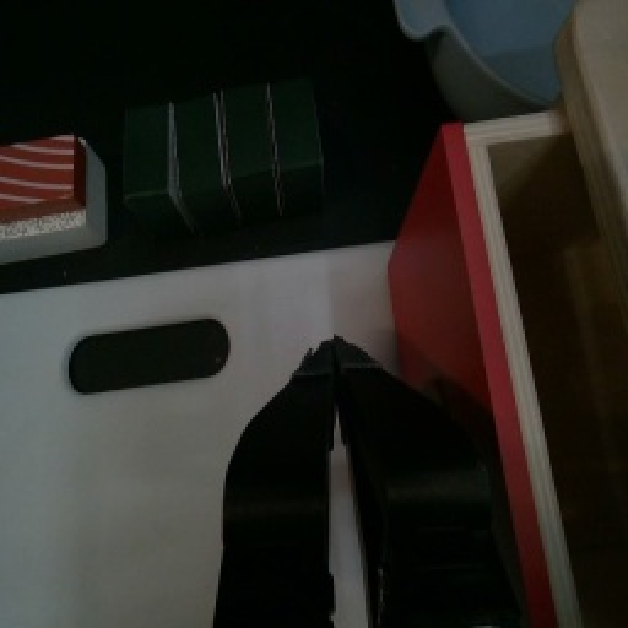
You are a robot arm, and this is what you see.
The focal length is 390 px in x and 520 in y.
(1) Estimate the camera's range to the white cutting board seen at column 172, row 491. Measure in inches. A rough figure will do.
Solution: 8 inches
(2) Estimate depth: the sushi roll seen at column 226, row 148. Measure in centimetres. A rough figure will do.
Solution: 19 centimetres
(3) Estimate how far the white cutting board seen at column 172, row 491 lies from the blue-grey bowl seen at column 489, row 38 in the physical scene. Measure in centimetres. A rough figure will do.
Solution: 29 centimetres
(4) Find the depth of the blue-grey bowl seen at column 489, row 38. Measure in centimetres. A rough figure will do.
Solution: 26 centimetres
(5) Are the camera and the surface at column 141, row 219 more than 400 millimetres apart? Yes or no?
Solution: no
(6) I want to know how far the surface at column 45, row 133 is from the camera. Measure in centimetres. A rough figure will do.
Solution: 24 centimetres
